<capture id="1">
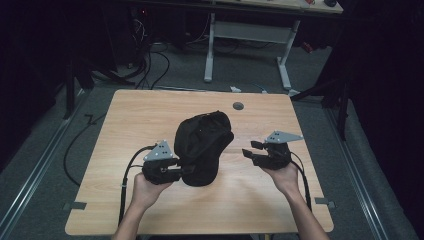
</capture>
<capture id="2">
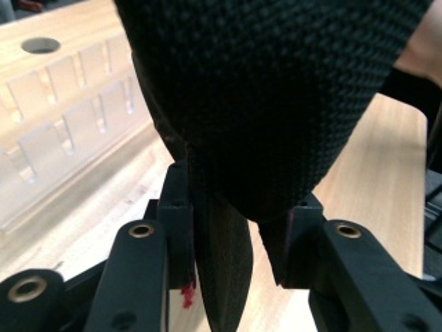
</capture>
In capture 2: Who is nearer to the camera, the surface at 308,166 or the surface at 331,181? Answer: The surface at 308,166
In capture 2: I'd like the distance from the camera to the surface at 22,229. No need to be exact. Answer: 253mm
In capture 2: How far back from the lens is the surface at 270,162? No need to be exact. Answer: 68mm
